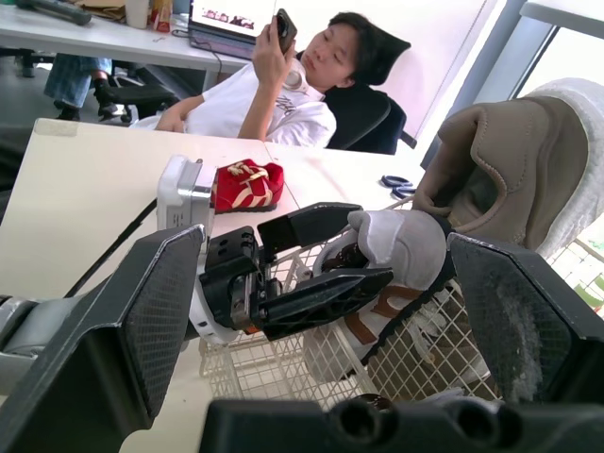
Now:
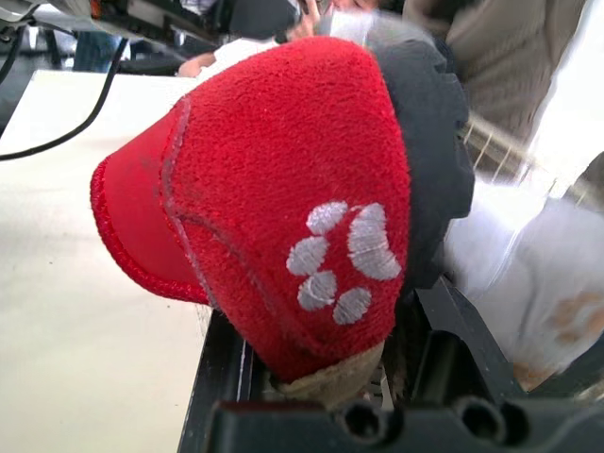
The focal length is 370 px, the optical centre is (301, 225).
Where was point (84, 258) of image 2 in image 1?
hidden
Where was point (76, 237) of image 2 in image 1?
hidden
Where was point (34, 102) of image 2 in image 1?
[37, 158]
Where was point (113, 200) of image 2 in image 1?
out of view
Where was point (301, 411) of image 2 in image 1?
on the gripper
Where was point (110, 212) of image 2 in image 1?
out of view
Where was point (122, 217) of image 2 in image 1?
out of view
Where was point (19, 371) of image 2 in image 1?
out of view
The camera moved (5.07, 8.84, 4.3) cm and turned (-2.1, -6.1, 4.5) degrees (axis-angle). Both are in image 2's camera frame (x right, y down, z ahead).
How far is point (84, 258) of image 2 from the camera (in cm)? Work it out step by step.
Same point in image 1: hidden, so can't triangulate
Depth ≈ 31.8 cm
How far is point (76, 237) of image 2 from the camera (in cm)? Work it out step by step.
Same point in image 1: hidden, so can't triangulate
Depth ≈ 33.6 cm
